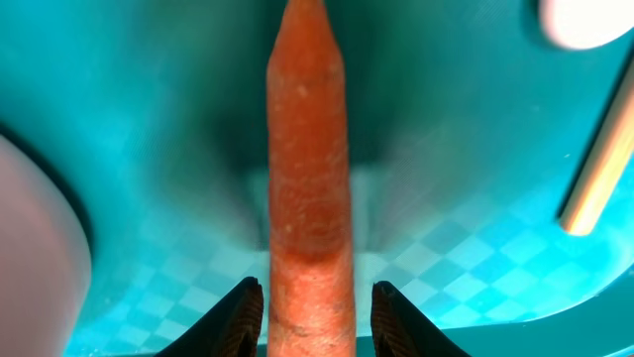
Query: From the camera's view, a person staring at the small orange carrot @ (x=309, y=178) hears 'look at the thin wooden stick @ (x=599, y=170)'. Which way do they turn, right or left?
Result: Right
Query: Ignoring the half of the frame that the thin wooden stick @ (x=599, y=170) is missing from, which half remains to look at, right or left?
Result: Right
